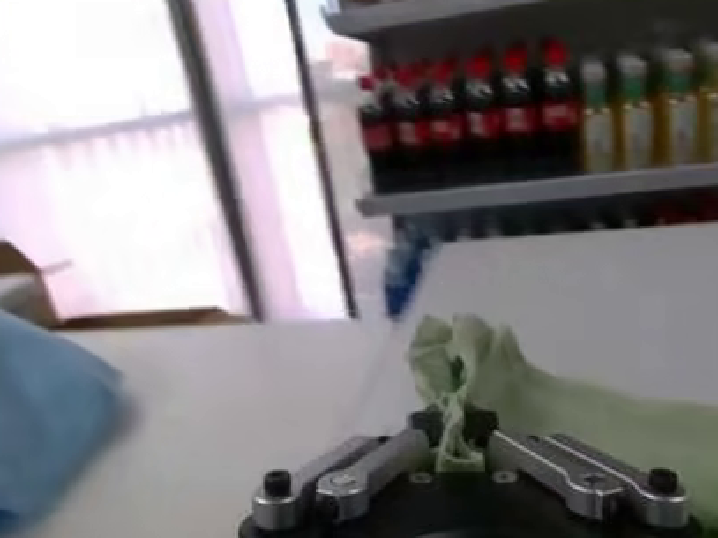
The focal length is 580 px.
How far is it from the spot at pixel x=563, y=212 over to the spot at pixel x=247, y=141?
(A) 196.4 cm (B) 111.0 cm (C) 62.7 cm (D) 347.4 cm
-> (B)
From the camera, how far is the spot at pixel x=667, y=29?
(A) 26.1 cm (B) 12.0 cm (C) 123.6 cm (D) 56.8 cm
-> (C)
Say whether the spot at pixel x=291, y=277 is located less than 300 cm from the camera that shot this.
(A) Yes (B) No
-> (A)
